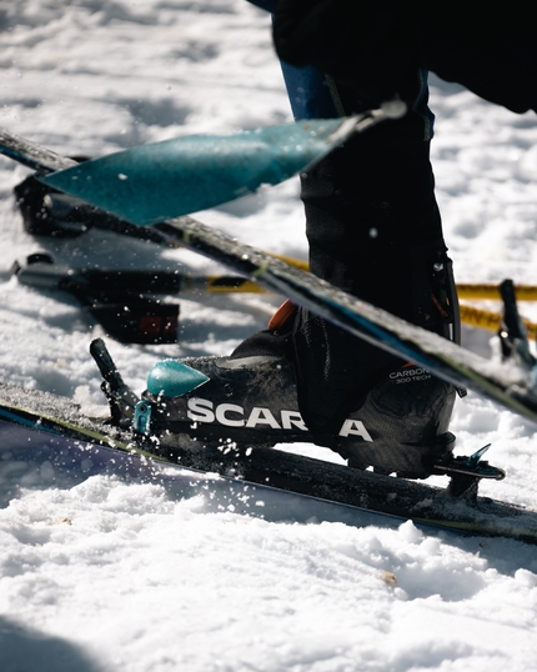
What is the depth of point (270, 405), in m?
3.523
